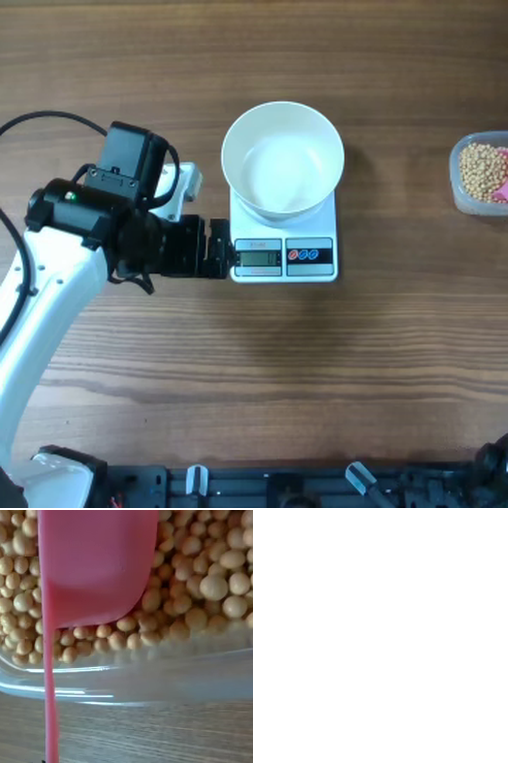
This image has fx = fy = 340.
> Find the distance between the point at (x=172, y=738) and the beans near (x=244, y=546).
about 108 millimeters
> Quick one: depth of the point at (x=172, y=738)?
about 182 millimeters
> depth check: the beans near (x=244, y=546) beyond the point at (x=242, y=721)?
no
